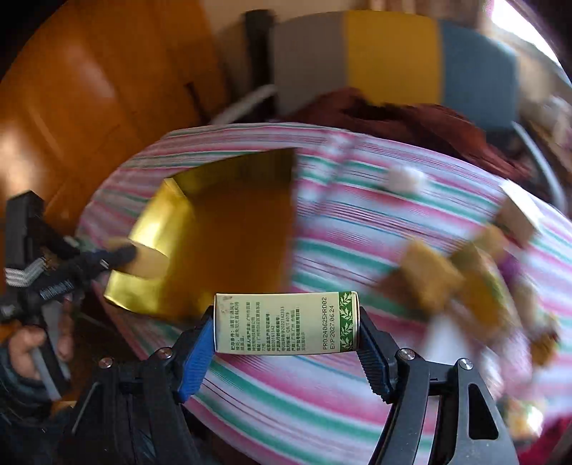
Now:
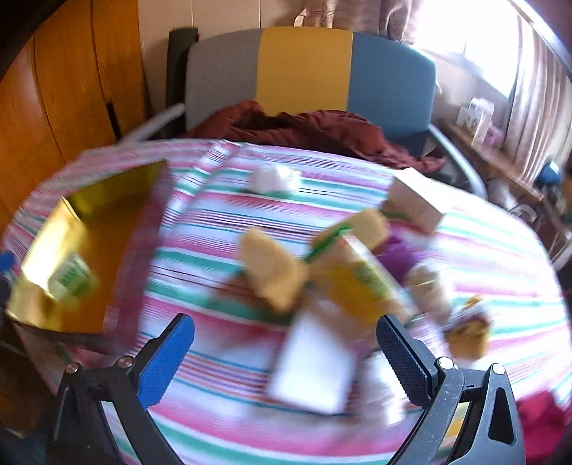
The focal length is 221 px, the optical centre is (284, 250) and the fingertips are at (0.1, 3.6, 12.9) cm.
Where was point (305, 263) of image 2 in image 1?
[451, 272]
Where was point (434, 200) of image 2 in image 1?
[531, 216]
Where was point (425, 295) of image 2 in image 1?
[524, 308]
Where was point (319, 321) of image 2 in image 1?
[454, 322]
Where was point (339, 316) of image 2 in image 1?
[470, 319]
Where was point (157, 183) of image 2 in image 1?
[288, 170]
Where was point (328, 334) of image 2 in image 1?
[460, 333]
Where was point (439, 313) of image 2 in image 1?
[530, 325]
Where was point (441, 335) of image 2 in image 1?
[527, 344]
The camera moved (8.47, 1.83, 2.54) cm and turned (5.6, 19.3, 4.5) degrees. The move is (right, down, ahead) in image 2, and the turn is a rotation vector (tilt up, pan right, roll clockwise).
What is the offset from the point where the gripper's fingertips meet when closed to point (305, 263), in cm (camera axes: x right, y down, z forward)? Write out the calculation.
In image 1: (451, 272)
Lens distortion: too large to triangulate
Estimated depth: about 19.2 cm
Right of the camera = (x - centre x) * depth / focal length = (305 - 284) * 19.2 / 221 = 1.8 cm
Down from the camera = (y - centre y) * depth / focal length = (263 - 250) * 19.2 / 221 = 1.1 cm
Offset = (right, down, depth) - fingertips = (1.8, 1.1, 19.2) - (0.1, 3.6, 12.9) = (1.7, -2.5, 6.3) cm
Would closing now pinch that exact spot? no
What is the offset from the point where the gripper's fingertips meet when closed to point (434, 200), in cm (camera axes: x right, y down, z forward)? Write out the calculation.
In image 1: (531, 216)
Lens distortion: too large to triangulate
Estimated depth: about 25.4 cm
Right of the camera: about 21.2 cm
Down from the camera: about -7.1 cm
Offset = (right, down, depth) - fingertips = (21.2, -7.1, 25.4) - (0.1, 3.6, 12.9) = (21.1, -10.7, 12.5) cm
Would closing now pinch that exact spot? no
